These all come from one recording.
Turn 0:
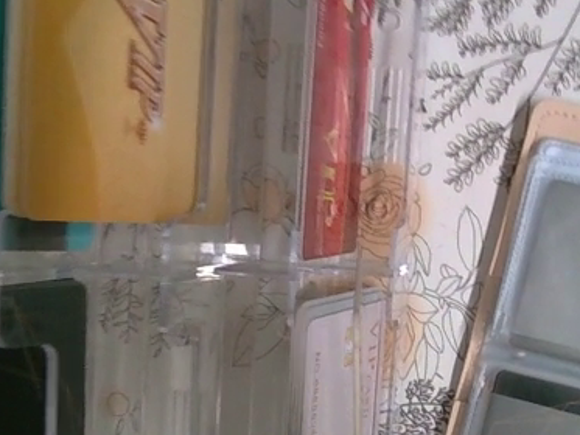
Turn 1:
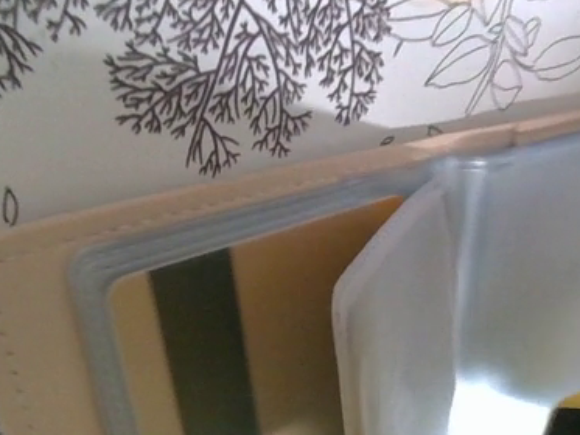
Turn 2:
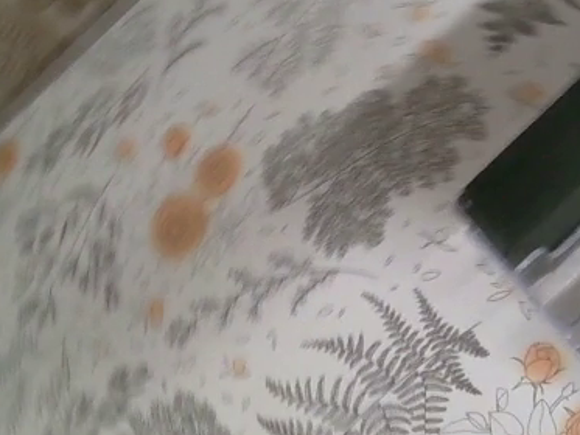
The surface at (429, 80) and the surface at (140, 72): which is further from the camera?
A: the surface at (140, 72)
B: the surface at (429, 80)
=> A: the surface at (140, 72)
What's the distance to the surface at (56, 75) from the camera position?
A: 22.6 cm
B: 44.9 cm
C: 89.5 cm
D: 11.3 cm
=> B: 44.9 cm
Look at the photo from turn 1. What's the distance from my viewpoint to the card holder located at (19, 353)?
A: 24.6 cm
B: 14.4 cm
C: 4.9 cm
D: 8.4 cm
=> D: 8.4 cm
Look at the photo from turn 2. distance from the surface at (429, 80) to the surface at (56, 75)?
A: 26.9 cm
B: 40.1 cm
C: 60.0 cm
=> A: 26.9 cm
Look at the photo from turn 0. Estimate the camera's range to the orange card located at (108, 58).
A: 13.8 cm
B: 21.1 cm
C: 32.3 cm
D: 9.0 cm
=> A: 13.8 cm
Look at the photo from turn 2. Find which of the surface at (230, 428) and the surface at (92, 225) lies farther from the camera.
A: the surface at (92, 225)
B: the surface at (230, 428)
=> A: the surface at (92, 225)
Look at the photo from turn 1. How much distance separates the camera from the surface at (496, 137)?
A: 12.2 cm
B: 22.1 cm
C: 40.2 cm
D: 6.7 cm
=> A: 12.2 cm
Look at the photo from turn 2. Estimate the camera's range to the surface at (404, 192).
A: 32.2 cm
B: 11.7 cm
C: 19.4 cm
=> A: 32.2 cm
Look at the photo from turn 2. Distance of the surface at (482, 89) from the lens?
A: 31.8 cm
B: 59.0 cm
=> A: 31.8 cm
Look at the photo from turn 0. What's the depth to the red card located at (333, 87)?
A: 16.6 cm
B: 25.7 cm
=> A: 16.6 cm
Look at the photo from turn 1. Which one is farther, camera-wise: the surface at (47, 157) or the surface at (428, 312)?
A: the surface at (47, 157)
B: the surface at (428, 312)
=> B: the surface at (428, 312)
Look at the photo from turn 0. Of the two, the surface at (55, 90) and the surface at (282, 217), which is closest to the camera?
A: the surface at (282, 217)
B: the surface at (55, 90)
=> B: the surface at (55, 90)
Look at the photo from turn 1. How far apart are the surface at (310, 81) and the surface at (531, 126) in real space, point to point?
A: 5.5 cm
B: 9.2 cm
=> A: 5.5 cm
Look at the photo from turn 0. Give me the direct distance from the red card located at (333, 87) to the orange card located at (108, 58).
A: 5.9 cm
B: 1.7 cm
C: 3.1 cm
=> A: 5.9 cm
